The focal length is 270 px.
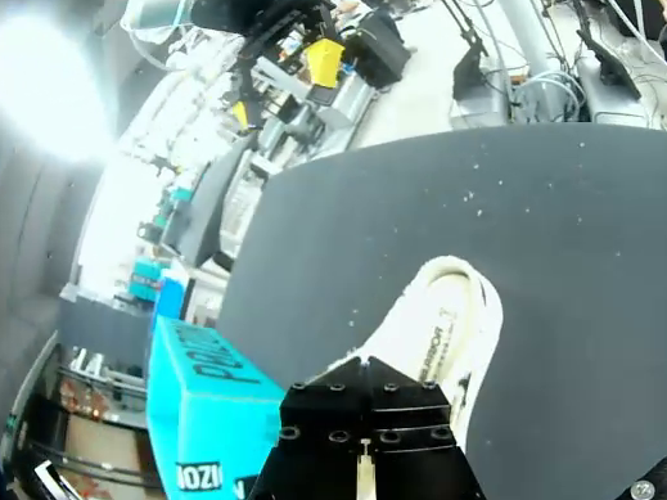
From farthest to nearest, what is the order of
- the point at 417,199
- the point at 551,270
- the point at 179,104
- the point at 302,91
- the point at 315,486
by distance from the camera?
1. the point at 302,91
2. the point at 179,104
3. the point at 417,199
4. the point at 551,270
5. the point at 315,486

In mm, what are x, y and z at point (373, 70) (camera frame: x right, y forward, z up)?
(272, 1800, 1433)

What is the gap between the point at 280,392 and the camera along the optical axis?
34.4cm

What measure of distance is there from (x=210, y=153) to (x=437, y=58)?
12.546 ft

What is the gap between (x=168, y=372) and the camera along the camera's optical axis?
531mm

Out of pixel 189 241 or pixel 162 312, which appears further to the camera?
pixel 189 241

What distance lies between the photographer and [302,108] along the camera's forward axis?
7.053 ft

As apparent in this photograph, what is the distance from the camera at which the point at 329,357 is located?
31.3 centimetres

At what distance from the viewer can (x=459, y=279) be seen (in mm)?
197

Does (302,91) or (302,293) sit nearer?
(302,293)

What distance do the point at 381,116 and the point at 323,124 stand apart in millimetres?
589

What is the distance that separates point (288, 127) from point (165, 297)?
172.1 cm

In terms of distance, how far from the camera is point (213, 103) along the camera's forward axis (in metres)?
2.918

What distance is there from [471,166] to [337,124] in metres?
1.858

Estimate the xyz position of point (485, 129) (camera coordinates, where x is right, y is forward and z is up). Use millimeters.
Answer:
(175, 264, 147)

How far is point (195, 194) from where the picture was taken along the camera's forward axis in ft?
6.686

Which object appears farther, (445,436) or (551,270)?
(551,270)

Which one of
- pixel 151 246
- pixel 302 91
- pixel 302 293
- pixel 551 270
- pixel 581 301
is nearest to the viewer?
pixel 581 301

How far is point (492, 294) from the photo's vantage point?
0.182 metres

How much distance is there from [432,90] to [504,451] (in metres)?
1.897

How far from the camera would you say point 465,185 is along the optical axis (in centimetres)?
25.9

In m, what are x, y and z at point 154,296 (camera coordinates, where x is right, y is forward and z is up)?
(-1.195, 1.503, -0.284)
